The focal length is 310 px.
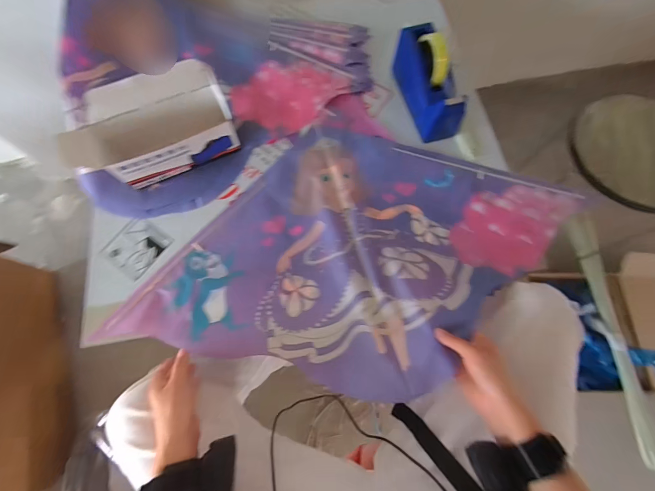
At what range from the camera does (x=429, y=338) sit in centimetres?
44.4

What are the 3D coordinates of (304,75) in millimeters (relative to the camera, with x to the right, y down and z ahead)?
(-49, -359, 649)

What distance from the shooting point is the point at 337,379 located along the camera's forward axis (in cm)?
46.9

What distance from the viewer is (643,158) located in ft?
2.235

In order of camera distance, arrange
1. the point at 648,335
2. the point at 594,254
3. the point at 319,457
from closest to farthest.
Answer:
the point at 319,457 < the point at 594,254 < the point at 648,335

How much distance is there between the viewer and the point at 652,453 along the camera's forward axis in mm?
778

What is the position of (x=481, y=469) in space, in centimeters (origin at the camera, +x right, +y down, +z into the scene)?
(16.9, 24.6, 33.7)

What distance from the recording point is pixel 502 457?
0.336 m

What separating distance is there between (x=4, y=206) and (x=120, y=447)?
1173mm

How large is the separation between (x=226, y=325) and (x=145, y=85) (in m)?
0.436

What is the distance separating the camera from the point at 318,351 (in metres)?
0.485

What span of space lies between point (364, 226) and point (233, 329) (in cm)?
28.4

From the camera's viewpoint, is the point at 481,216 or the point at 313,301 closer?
the point at 313,301

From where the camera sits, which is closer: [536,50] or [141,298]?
[141,298]

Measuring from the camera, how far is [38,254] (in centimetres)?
102.2

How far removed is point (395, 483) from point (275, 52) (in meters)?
0.798

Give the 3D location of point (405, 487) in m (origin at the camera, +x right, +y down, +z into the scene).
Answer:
(0.098, 0.305, 0.387)

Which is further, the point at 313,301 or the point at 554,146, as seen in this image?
the point at 554,146

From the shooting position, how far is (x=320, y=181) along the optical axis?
0.582 metres

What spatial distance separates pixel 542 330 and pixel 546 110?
116.8 cm

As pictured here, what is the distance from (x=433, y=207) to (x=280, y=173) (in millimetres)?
297

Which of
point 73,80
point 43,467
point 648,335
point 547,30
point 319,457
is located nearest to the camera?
point 319,457

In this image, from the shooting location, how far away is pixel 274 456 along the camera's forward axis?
0.434 metres
